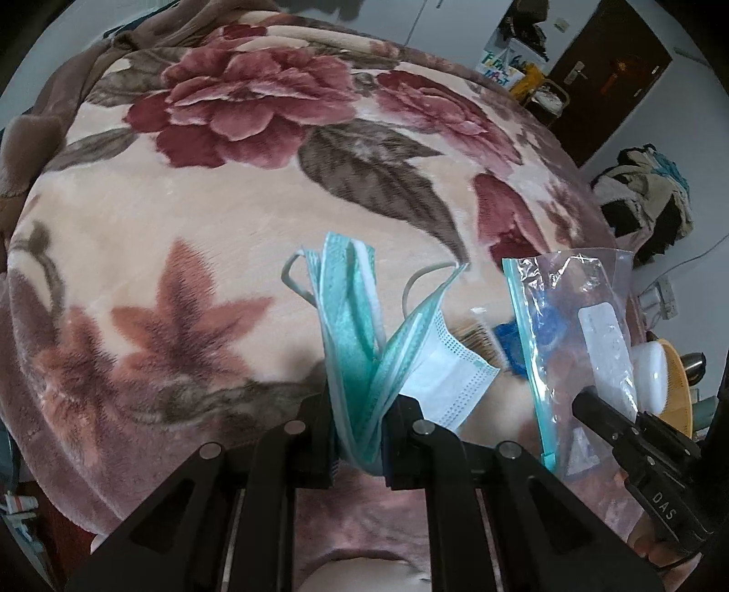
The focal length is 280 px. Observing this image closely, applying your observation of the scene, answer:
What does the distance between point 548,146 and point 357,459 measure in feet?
3.494

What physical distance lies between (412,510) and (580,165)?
285.8 centimetres

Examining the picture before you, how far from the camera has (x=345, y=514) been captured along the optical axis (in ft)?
0.626

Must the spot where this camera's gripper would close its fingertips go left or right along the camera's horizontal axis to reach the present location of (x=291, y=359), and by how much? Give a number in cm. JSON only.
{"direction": "left", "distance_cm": 6.3}

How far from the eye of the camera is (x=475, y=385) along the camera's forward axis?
0.138m

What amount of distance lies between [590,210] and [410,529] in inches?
33.84

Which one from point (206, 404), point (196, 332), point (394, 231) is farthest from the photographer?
point (394, 231)

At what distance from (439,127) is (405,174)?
0.240 meters

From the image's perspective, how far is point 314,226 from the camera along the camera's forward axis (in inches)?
11.39

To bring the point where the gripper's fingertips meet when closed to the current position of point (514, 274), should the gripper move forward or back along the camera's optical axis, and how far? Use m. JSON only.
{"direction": "forward", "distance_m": 0.041}

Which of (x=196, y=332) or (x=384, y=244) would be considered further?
(x=384, y=244)

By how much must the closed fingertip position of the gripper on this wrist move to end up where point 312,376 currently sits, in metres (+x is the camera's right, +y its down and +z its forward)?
(-0.044, 0.027, 0.105)

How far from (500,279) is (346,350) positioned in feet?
1.048

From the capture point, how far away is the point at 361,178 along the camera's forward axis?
0.365m

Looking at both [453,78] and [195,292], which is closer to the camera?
[195,292]

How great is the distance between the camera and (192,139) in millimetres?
328

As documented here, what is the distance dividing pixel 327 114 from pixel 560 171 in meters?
0.678

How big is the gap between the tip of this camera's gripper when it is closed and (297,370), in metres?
0.120

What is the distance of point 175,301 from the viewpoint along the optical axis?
0.726 ft

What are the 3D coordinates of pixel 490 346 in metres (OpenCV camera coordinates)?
(0.128, 0.042, 0.264)

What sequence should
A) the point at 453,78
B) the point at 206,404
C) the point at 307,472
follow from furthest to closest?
the point at 453,78
the point at 206,404
the point at 307,472

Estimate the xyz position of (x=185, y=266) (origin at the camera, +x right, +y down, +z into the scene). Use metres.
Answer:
(-0.176, -0.038, 0.237)

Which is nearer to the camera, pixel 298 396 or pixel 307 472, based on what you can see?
pixel 307 472

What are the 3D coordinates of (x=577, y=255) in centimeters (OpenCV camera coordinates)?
(14.7, -3.4, 15.1)

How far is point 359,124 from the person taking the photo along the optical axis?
408 mm

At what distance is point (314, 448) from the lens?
7.2 centimetres

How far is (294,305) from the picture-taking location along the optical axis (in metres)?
0.255
